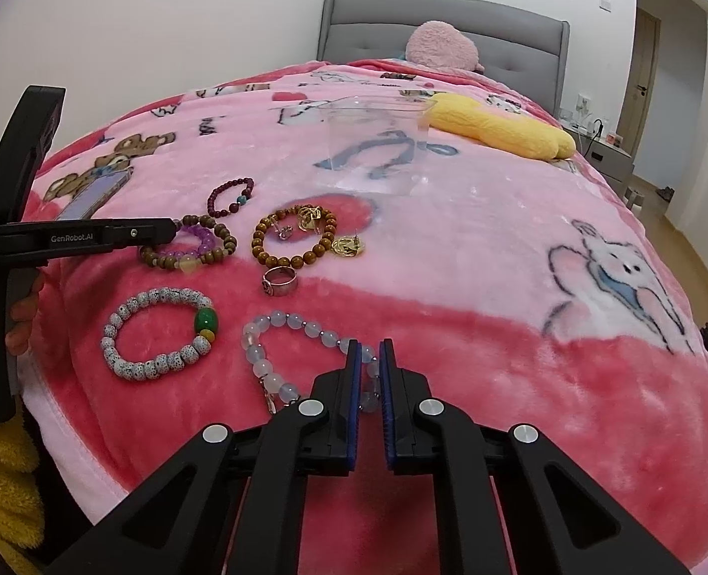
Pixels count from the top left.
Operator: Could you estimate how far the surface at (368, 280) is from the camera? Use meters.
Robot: 0.17 m
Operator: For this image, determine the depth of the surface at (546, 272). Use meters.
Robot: 0.18 m
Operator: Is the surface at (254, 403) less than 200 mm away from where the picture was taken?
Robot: Yep
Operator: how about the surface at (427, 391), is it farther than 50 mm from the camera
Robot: Yep
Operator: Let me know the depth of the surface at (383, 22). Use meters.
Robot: 1.37 m
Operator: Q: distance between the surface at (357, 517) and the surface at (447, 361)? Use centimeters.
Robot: 8 cm
